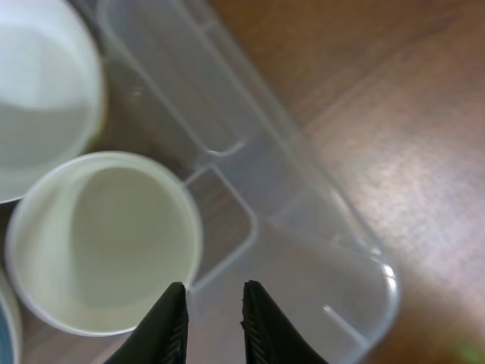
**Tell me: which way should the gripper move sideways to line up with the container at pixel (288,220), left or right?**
right

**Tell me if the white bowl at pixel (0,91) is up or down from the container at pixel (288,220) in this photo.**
up

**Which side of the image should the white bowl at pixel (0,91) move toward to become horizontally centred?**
right

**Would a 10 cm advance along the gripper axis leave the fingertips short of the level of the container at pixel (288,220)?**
Yes.

